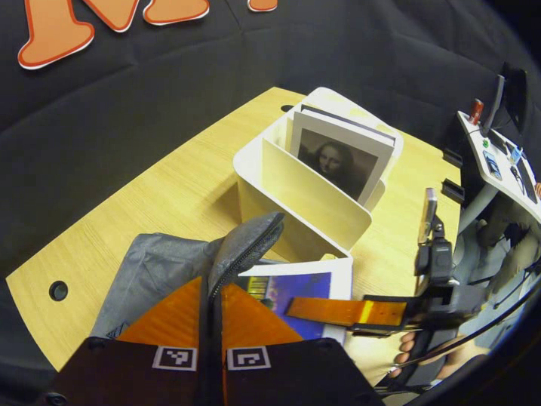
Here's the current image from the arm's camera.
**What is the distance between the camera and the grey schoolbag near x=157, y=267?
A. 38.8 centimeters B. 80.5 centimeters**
A. 38.8 centimeters

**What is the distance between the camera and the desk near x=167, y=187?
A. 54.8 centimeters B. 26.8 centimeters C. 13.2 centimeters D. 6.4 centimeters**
A. 54.8 centimeters

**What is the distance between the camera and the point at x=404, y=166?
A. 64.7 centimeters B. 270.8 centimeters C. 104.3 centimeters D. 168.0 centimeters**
A. 64.7 centimeters

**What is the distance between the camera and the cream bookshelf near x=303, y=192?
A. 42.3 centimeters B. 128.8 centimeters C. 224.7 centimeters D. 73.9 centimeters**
A. 42.3 centimeters

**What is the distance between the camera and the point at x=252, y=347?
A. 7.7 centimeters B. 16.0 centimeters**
A. 7.7 centimeters

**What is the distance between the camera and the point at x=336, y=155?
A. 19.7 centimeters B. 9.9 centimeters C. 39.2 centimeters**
C. 39.2 centimeters

